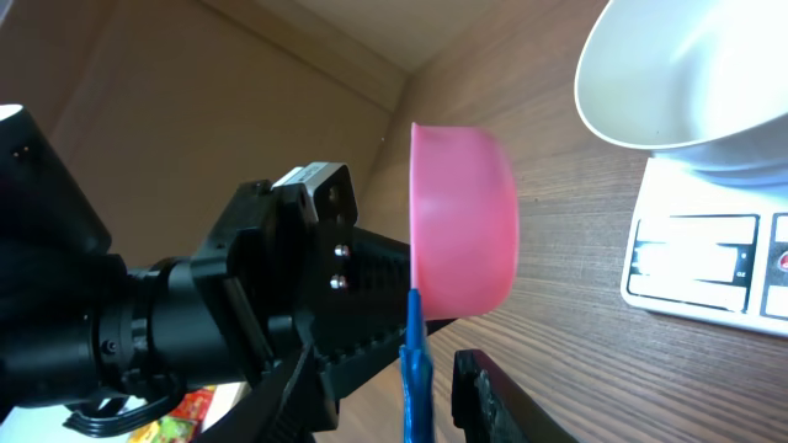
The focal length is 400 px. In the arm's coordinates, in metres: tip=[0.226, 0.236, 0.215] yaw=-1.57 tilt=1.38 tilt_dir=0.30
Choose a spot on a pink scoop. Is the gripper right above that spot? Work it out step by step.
Pink scoop: pixel (463, 190)
Going straight down, the gripper lands: below the image
Gap right in the image ≈ 0.022 m
Gap up in the image ≈ 0.052 m
Image right, in the arm's axes = (cos(yaw), sin(yaw)) = (cos(-1.57), sin(-1.57)) = (0.001, -1.000)
Image up, in the arm's axes = (-sin(yaw), cos(yaw)) = (1.000, 0.001)
Move = gap right × image right + gap up × image up = 0.022 × (0.001, -1.000) + 0.052 × (1.000, 0.001) = (0.052, -0.022) m
New position = tip + move = (0.226, 0.236) + (0.052, -0.022) = (0.278, 0.214) m
Length of the move = √(0.052² + (-0.022)²) = 0.056 m
Lined up (within 0.02 m)? 0.056 ≥ 0.02, so no
